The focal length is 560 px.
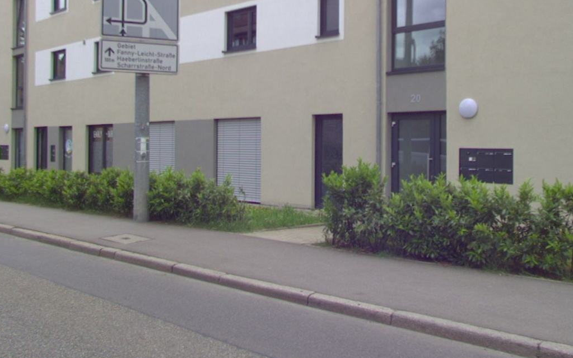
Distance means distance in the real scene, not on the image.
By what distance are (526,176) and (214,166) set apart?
9.38 m

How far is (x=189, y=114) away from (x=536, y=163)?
427 inches

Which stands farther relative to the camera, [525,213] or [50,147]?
[50,147]

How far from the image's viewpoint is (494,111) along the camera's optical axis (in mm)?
11356

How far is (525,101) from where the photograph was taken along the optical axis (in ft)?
35.9

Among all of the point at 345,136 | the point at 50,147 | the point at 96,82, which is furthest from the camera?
the point at 50,147

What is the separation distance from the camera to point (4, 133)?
27645 mm

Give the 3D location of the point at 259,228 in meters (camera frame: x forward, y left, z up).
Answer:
(10.26, 0.48, -0.86)

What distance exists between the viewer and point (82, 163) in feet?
74.1

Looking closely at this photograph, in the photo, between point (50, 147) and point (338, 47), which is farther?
point (50, 147)

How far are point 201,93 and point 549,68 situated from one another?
10.4m

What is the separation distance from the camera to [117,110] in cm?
2079

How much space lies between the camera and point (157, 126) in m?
19.7

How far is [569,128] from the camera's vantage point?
34.2ft

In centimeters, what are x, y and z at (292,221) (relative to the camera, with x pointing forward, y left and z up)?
(1089, -12, -79)

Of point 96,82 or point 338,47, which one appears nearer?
point 338,47

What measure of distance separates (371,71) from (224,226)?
5.42 meters

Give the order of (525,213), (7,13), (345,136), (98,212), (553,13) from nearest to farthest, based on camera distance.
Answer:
(525,213)
(553,13)
(98,212)
(345,136)
(7,13)

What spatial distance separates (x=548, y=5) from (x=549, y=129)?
2.32 meters

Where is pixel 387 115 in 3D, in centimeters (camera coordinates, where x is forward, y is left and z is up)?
(1303, -237, 144)

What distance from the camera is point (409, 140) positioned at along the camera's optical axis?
13158 millimetres

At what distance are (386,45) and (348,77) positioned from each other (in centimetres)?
128

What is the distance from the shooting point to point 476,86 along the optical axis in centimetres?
1158
